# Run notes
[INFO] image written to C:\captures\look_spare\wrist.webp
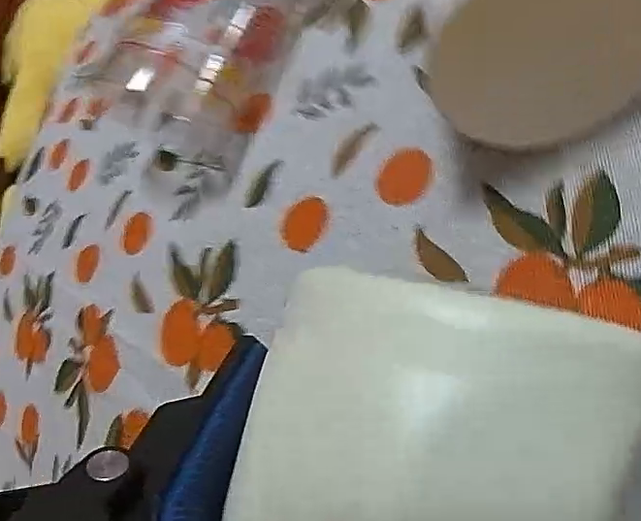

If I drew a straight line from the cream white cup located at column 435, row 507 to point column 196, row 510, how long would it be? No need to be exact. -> A string stretched from the cream white cup located at column 435, row 507 to point column 196, row 510 would measure 0.04 m.
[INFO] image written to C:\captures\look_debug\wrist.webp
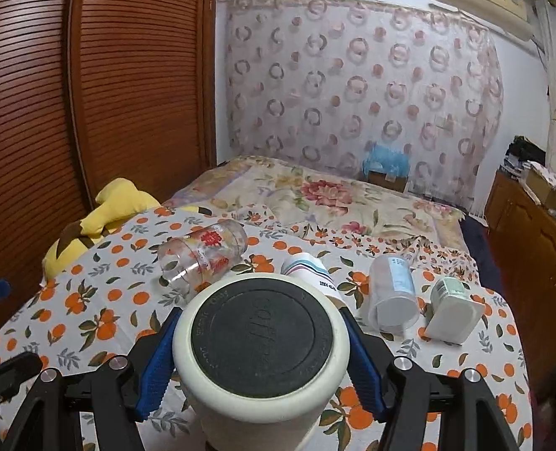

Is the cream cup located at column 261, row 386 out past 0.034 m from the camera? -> yes
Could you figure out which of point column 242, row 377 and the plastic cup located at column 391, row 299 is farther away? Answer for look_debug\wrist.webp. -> Between the plastic cup located at column 391, row 299 and point column 242, row 377, the one that lies farther from the camera is the plastic cup located at column 391, row 299.
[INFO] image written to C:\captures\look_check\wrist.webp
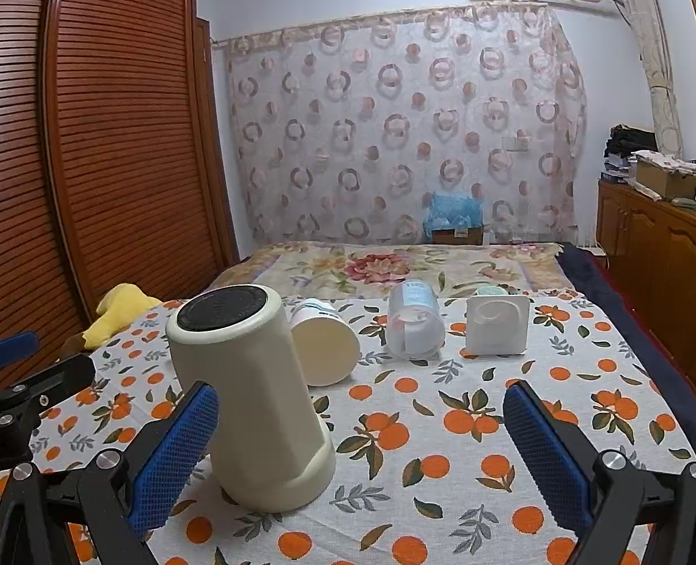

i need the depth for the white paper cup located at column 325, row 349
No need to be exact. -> From the lens, the white paper cup located at column 325, row 349 is about 0.31 m away.
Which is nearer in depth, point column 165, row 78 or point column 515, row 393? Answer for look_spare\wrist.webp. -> Of the two, point column 165, row 78 and point column 515, row 393, the one nearest the camera is point column 515, row 393.
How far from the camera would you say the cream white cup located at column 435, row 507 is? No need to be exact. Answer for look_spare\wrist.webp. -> Seen from the camera, the cream white cup located at column 435, row 507 lies at a depth of 0.08 m.
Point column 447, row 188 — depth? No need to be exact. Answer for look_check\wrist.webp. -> In camera coordinates, point column 447, row 188 has a depth of 2.09 m.
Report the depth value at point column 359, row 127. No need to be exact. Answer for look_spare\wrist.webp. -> Point column 359, row 127 is at a depth of 0.22 m.
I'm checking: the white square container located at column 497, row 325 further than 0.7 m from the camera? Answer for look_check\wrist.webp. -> no
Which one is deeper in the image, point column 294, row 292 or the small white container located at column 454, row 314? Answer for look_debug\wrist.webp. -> In terms of distance to the camera, between the small white container located at column 454, row 314 and point column 294, row 292 the larger belongs to the small white container located at column 454, row 314.
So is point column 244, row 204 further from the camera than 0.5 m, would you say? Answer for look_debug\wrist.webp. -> yes
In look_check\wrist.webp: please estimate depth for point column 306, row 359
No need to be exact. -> The distance from the camera to point column 306, row 359 is 0.31 m.
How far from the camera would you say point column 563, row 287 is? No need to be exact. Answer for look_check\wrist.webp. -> Point column 563, row 287 has a depth from the camera of 1.02 m.
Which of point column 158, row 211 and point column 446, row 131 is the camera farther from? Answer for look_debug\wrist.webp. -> Seen from the camera, of point column 158, row 211 and point column 446, row 131 the further one is point column 446, row 131.
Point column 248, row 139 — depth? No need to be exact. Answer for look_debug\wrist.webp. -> The camera sees point column 248, row 139 at a depth of 2.26 m.
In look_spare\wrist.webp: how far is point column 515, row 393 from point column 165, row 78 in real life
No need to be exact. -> The distance from point column 165, row 78 to point column 515, row 393 is 0.18 m.
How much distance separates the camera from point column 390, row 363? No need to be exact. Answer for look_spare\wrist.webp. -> Judging by eye, point column 390, row 363 is 0.09 m from the camera.
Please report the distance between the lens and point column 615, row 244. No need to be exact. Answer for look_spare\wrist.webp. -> Looking through the camera, point column 615, row 244 is about 0.15 m away.
